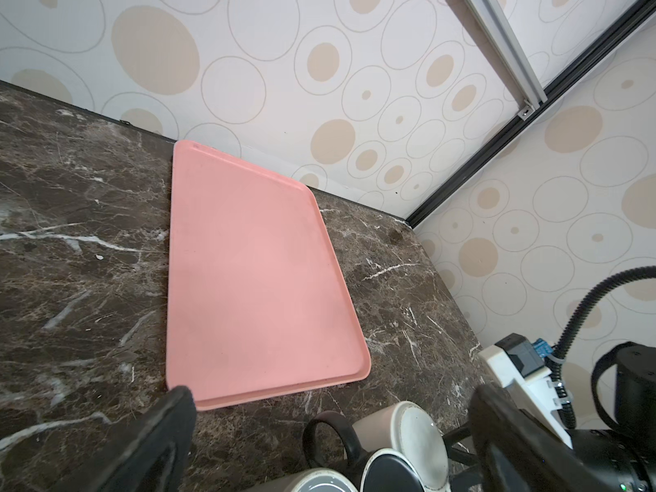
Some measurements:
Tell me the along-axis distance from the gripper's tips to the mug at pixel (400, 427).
10.9 cm
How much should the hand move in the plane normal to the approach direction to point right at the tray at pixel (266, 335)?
7.5 cm left, 15.5 cm down
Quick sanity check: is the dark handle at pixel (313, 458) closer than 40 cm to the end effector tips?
yes
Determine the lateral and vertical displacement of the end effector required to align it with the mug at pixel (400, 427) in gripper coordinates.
7.3 cm right, 19.1 cm down
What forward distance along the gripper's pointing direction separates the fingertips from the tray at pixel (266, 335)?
19.5 cm
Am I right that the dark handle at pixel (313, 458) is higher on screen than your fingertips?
no
